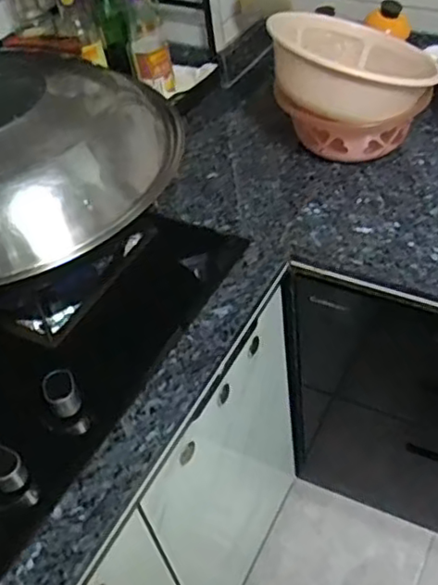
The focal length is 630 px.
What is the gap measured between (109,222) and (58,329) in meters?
0.16

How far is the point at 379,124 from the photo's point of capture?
98.9 centimetres

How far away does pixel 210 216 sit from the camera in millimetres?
995

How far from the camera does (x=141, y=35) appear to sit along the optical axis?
1.16 m

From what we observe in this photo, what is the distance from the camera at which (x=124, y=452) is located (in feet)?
2.32

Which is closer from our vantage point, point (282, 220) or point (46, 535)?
point (46, 535)

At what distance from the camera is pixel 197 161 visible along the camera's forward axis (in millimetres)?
1107

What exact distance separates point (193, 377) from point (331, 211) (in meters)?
0.37

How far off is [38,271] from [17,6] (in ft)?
1.85

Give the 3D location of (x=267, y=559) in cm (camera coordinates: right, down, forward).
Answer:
(11.3, 62.1, 143.5)

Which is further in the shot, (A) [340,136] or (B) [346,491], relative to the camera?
(B) [346,491]

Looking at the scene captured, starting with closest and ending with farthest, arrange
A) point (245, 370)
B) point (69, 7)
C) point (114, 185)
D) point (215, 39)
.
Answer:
point (114, 185), point (69, 7), point (215, 39), point (245, 370)

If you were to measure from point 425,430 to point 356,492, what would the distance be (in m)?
0.42

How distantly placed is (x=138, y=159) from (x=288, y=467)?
93.5 cm

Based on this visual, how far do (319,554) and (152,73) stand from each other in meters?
1.09

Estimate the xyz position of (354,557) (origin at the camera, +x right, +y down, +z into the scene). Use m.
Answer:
(0.312, 0.612, 1.401)

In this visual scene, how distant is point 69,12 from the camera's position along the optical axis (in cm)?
112.9

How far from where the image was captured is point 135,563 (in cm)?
128.1

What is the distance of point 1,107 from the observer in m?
0.72

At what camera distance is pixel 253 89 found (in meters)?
1.31

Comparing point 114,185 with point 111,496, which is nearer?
point 111,496

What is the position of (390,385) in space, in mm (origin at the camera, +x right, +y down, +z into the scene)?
(311, 168, 1104)

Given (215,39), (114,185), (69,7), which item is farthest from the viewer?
(215,39)
